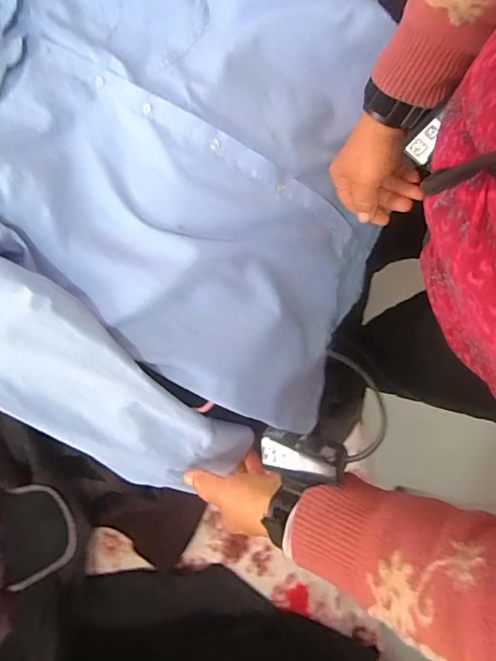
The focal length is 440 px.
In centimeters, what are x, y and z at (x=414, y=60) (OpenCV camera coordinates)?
(13.6, -23.1, 35.3)

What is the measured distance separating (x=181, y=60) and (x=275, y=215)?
0.215 meters

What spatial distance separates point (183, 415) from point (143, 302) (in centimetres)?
12.3

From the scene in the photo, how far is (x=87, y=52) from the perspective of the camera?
0.454 m

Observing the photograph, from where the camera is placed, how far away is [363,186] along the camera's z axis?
0.446 metres

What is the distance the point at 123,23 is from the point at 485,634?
0.621 metres

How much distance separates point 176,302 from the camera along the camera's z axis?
1.490 ft

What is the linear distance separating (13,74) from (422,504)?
59.7 centimetres

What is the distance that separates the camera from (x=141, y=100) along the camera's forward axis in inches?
17.36

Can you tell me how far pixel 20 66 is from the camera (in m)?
0.454

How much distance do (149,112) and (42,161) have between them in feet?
0.432

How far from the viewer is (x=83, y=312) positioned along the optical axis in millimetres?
431

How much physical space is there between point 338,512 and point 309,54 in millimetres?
445

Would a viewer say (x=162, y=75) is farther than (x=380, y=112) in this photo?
Yes

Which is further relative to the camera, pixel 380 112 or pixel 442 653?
pixel 380 112

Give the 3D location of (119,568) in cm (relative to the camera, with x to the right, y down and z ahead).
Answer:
(-17.6, 29.2, 63.0)

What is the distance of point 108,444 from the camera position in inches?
19.08

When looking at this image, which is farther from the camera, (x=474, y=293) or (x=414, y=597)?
(x=414, y=597)

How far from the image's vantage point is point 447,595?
0.327m

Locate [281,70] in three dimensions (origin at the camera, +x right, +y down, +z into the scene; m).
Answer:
(0.034, -0.296, 0.455)

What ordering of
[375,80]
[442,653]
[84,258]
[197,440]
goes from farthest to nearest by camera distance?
[197,440]
[84,258]
[375,80]
[442,653]

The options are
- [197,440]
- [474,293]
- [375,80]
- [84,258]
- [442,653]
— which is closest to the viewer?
[474,293]

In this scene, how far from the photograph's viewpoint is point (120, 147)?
0.450m
